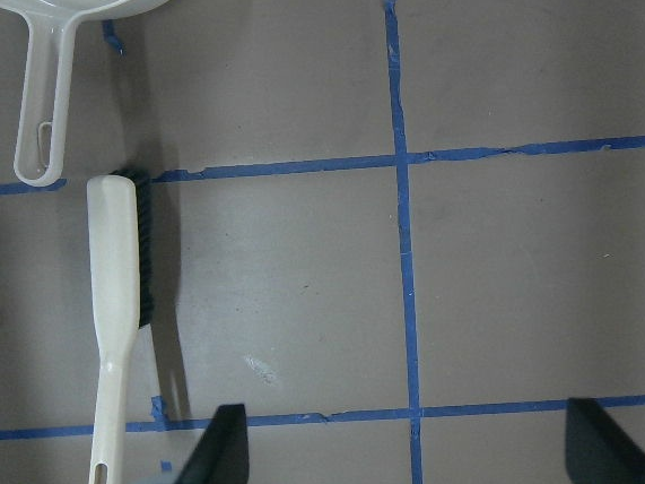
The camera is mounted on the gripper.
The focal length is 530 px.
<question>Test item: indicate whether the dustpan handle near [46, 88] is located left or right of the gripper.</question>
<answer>From the hand's current position, the dustpan handle near [46, 88] is to the left.</answer>
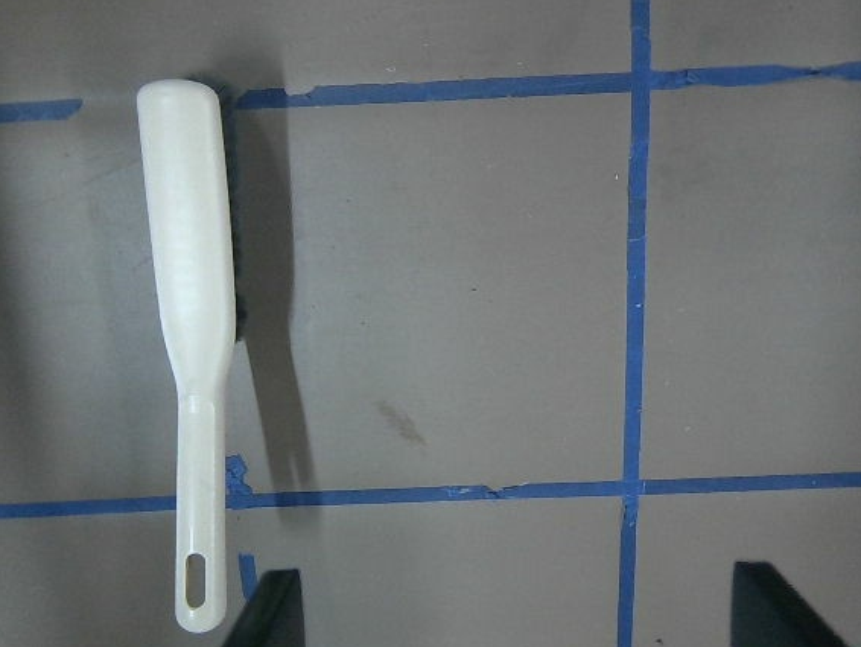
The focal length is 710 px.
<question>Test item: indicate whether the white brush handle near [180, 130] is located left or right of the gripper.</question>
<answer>From the hand's current position, the white brush handle near [180, 130] is to the left.</answer>
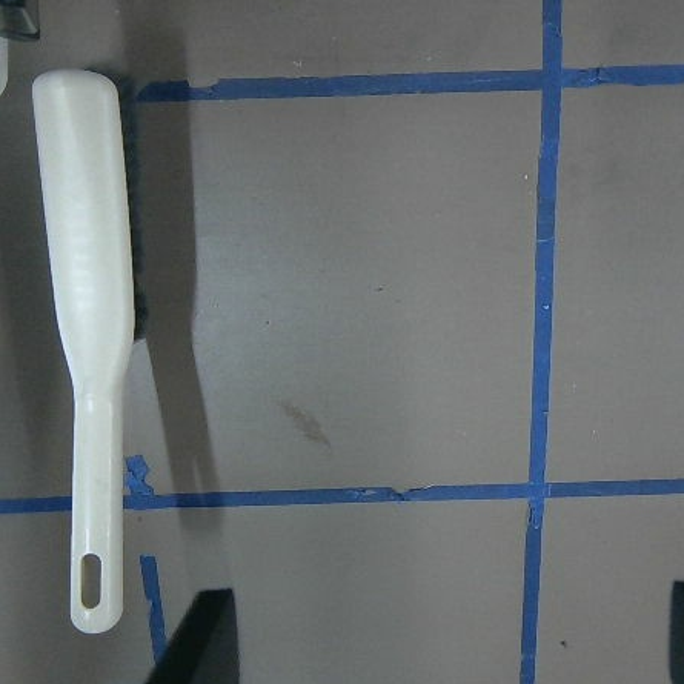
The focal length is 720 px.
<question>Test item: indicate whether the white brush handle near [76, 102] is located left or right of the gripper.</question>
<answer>From the hand's current position, the white brush handle near [76, 102] is to the left.</answer>
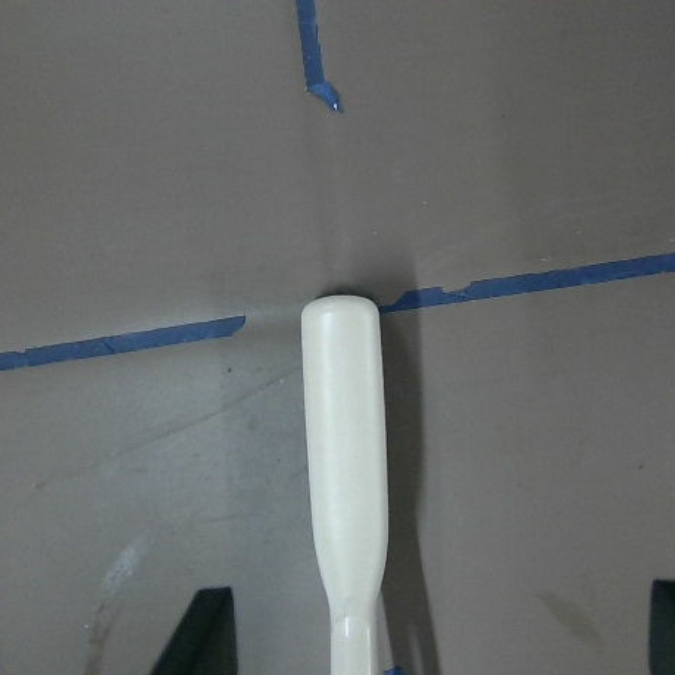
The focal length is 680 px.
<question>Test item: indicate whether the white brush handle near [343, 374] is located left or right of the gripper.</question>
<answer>From the hand's current position, the white brush handle near [343, 374] is to the left.</answer>
